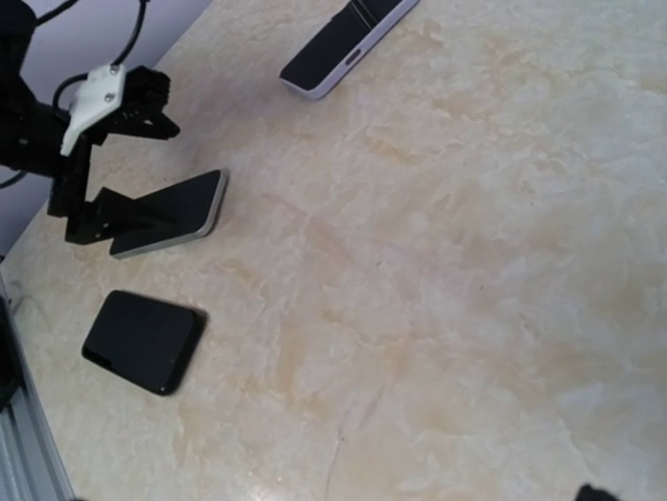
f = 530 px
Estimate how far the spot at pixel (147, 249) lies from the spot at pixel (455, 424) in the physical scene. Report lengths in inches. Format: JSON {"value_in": 13.6}
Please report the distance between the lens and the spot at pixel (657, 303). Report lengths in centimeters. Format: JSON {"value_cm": 24.2}
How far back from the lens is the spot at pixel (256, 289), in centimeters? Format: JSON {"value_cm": 39.6}
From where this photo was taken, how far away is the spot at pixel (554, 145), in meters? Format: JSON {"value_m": 0.318}
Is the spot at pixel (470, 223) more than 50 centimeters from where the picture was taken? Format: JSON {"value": false}
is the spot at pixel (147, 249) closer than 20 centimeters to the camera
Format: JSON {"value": false}
